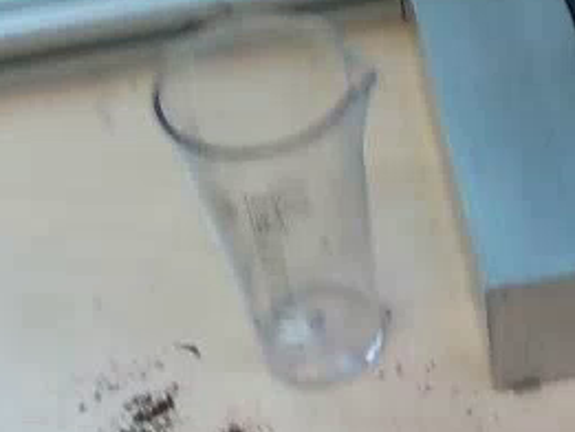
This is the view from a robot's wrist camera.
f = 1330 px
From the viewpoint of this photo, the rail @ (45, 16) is 521 millimeters away.
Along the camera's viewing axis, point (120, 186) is 492 millimeters out.
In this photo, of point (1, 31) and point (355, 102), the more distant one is point (1, 31).
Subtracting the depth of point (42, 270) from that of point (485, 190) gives -79 millimeters.
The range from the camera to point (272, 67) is 372 millimeters.
